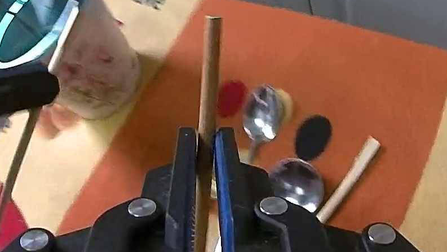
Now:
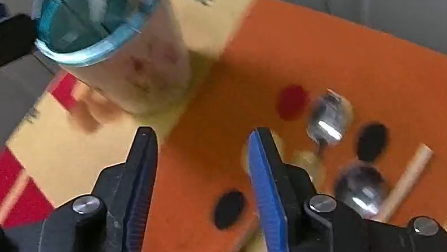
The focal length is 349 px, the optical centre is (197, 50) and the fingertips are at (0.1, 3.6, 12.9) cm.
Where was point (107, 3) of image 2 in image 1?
[50, 14]
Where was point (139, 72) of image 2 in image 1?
[74, 76]
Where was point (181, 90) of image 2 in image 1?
[127, 93]
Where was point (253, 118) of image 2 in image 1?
[192, 117]
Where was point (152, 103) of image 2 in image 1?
[99, 107]
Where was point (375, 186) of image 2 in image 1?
[307, 183]
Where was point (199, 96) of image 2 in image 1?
[142, 98]
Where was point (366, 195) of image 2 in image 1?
[298, 194]
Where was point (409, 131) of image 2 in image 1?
[356, 123]
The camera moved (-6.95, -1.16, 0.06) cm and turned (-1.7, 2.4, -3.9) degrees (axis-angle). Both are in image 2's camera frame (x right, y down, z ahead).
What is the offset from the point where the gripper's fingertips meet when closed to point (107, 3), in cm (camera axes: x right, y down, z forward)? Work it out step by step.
Match in image 1: (50, 14)
Lens distortion: too large to triangulate
Depth ≈ 30.8 cm
Right of the camera ≈ -8.1 cm
Down from the camera ≈ -4.2 cm
From the fingertips = (right, down, depth) - fingertips = (-8.1, -4.2, 30.8) - (0.1, 3.6, 12.9) = (-8.2, -7.8, 17.9) cm
Would the fingertips close on that exact spot? no
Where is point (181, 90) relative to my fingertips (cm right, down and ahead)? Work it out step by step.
Match in image 1: (127, 93)
Lens distortion: small
Corrected for the turn = (127, 93) rotated by (1.7, -2.4, 3.9) degrees = (109, 78)
Parallax in x = 109 - 181 = -72 px
Pixels from centre = 109 - 197 = -88 px
Depth = (focal length * move right - pixels from centre * move ahead) / parallax = (349 * (-6.95) - (-88) * 0.06) / (-72) = (-2425.55 - (-5.28)) / (-72) = -2420.27 / (-72) = 33.6 cm
Right of the camera = (x - centre x) * depth / focal length = (181 - 197) * 33.6 / 349 = -1.5 cm
Down from the camera = (y - centre y) * depth / focal length = (90 - 50) * 33.6 / 349 = 3.9 cm
From the fingertips = (right, down, depth) - fingertips = (-1.5, 3.9, 33.6) - (0.1, 3.6, 12.9) = (-1.6, 0.3, 20.7) cm
Would the fingertips close on that exact spot? no
